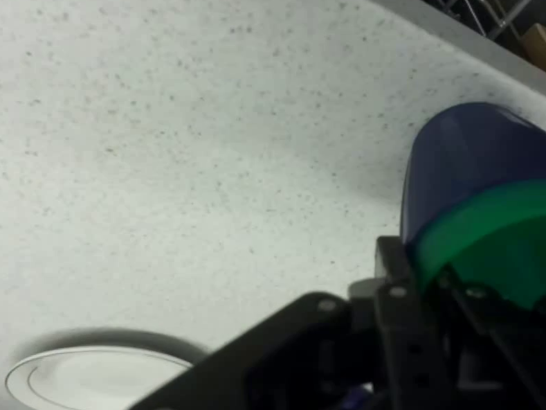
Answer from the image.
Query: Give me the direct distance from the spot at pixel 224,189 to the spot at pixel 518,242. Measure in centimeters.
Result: 13.4 centimeters
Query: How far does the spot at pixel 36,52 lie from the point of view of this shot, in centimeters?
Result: 19.1 centimeters
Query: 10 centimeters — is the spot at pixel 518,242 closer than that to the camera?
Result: no
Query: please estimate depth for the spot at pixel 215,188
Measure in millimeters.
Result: 248 millimeters
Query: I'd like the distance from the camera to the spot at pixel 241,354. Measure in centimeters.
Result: 10.3 centimeters
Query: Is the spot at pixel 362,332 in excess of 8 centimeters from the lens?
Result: yes
